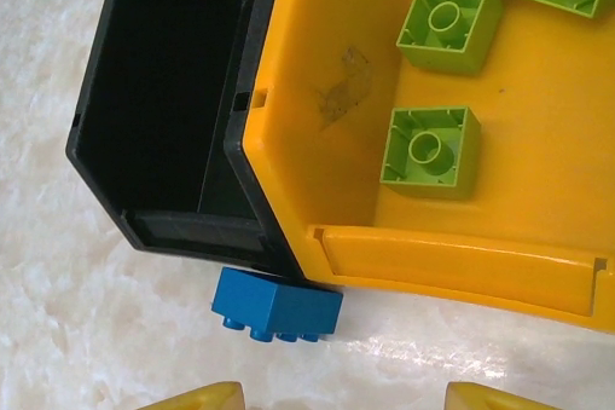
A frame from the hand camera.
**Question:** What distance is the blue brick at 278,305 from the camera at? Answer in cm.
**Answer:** 18.4 cm

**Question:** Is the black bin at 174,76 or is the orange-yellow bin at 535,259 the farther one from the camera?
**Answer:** The black bin

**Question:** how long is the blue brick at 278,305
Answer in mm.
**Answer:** 56 mm

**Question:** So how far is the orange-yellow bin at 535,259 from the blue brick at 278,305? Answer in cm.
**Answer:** 9.6 cm

